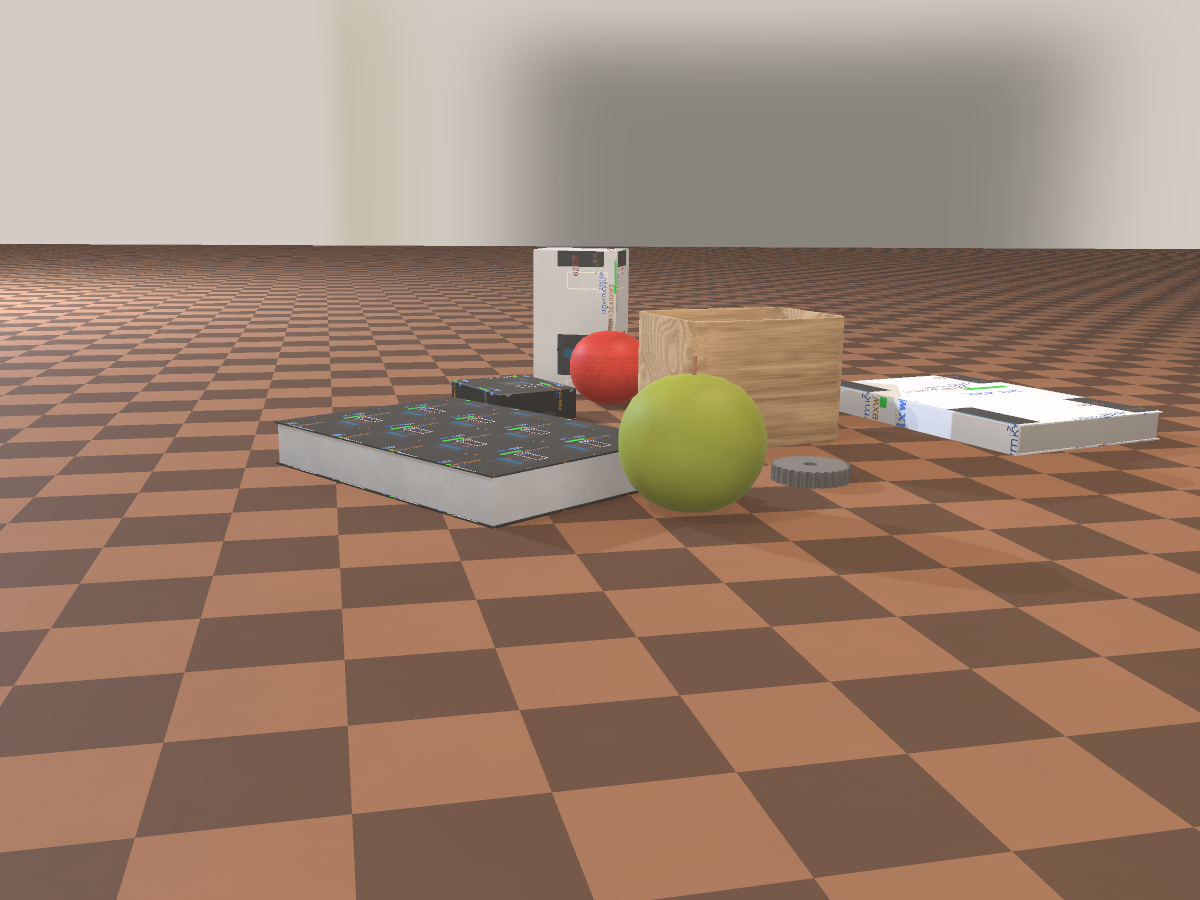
Give me the range from the camera to pixel <464, 405>. Answer: 77.9 cm.
Give me the range from the camera to the bin at <756, 362>. Answer: 77.0 cm.
Give me the range from the camera to the box at <575, 303>. Answer: 99.0 cm.
